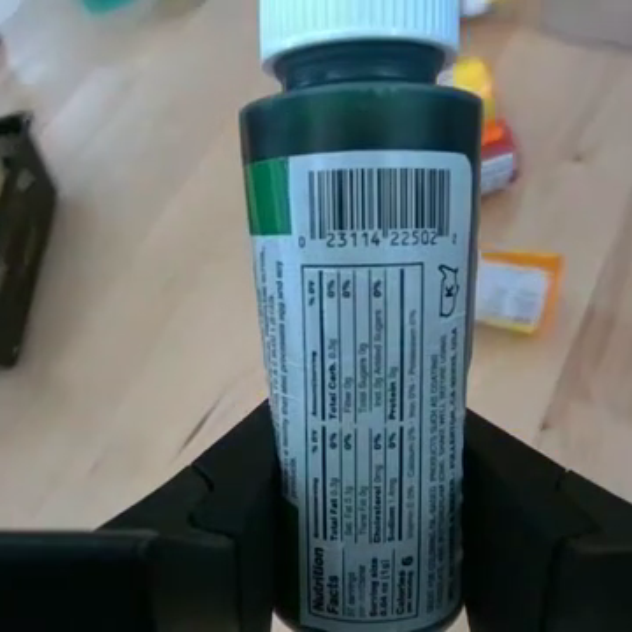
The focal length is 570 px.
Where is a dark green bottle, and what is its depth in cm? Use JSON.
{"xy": [362, 301], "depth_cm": 7.4}
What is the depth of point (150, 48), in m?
0.427
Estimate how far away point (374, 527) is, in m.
0.079
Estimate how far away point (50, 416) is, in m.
0.292
